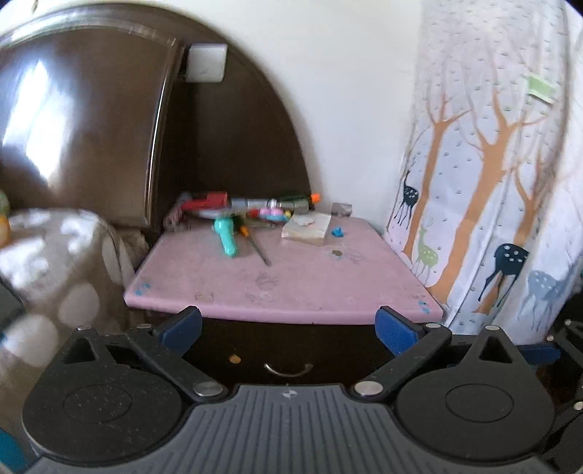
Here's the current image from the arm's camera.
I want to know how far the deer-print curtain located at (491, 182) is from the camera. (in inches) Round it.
About 13 inches
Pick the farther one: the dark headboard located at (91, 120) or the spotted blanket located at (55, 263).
The dark headboard
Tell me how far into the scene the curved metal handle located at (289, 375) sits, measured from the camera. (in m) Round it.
About 0.40 meters
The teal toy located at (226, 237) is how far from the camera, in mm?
About 461 millimeters
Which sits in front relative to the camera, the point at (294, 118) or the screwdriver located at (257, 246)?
The screwdriver located at (257, 246)
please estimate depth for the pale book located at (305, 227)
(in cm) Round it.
About 56 centimeters
